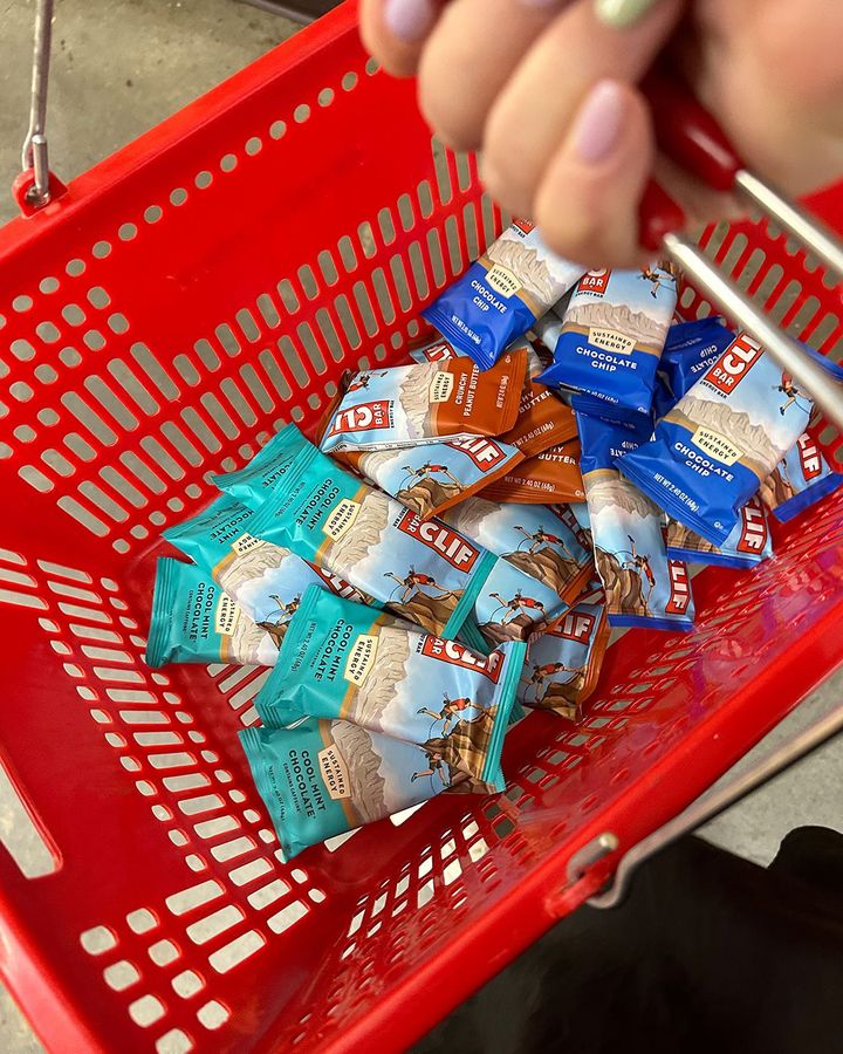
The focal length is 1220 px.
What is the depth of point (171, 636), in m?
0.69
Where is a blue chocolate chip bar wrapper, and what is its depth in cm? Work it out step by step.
Position in the image: (629, 535)
Endpoints: (591, 418), (659, 627)
Span in pixels = sqrt((659 - 591)^2 + (627 - 418)^2) = 220 px
True span: about 12.0 cm
Depth = focal length * true span / span in pixels = 1220 * 12.0 / 220 = 66.5 cm
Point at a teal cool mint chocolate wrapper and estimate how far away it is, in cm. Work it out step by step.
Position in the image: (370, 542)
Endpoints: (223, 477), (473, 599)
Span in pixels = sqrt((473 - 223)^2 + (599 - 477)^2) = 278 px
True span: about 15.6 cm
Depth = focal length * true span / span in pixels = 1220 * 15.6 / 278 = 68.5 cm
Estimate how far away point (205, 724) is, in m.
0.70
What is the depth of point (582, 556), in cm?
70.5
